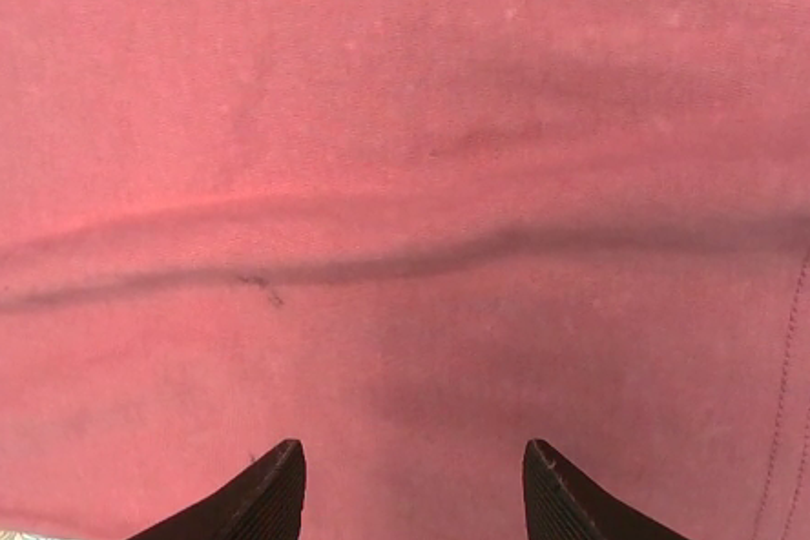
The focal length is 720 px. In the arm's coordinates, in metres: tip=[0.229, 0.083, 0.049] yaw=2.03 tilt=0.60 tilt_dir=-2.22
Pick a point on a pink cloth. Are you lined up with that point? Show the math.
Pink cloth: at (424, 196)
Where the gripper would land if lowered vertically: (456, 391)
Offset right in the picture ≈ -0.007 m
Offset up in the picture ≈ 0.049 m
Picture right, in the arm's axes = (cos(yaw), sin(yaw)) = (cos(2.03), sin(2.03)) = (-0.443, 0.896)
Picture up, in the arm's axes = (-sin(yaw), cos(yaw)) = (-0.896, -0.443)
Move = offset right × picture right + offset up × picture up = -0.007 × (-0.443, 0.896) + 0.049 × (-0.896, -0.443) = (-0.041, -0.028) m
Goal = tip + move = (0.229, 0.083) + (-0.041, -0.028) = (0.188, 0.055) m
Distance to move = √((-0.041)² + (-0.028)²) = 0.050 m
Lined up (within 0.02 m)? 0.050 ≥ 0.02, so no
